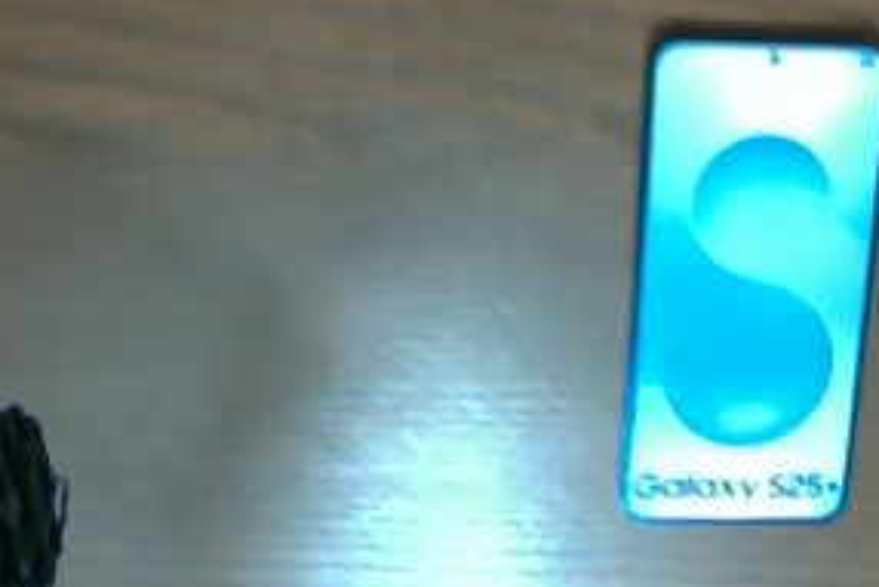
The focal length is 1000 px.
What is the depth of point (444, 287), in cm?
31.2
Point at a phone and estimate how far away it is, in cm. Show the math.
Location: (766, 96)
Edge pixels: (739, 521), (774, 31)
Apparent span = √((774 − 739)² + (521 − 31)²) = 491 px
Physical span ≈ 16.0 cm
Depth = focal length × physical span ÷ apparent span = 1000 × 16.0 ÷ 491 = 32.6 cm
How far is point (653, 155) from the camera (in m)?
0.302
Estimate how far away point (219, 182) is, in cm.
30.0
